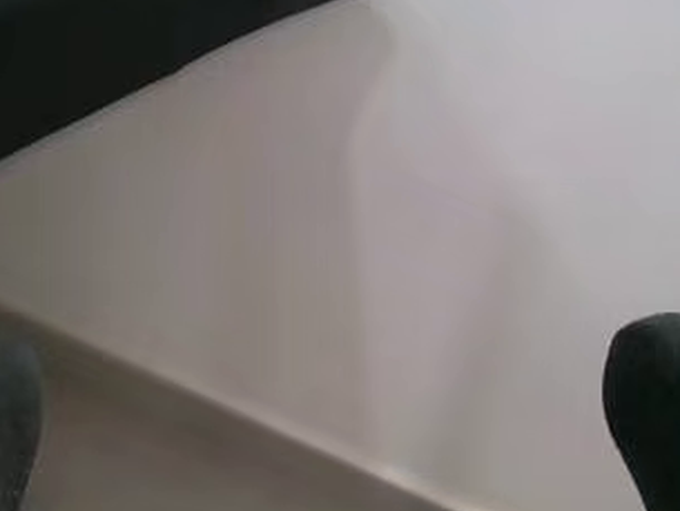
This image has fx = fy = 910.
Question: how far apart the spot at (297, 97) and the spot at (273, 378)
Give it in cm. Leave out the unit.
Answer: 32.5

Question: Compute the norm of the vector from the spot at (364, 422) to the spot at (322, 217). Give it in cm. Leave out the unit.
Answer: 23.5

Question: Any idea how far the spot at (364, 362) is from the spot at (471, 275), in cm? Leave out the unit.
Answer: 15.9

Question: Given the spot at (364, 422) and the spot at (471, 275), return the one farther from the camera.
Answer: spot at (364, 422)

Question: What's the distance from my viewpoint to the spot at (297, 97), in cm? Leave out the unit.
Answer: 81.7

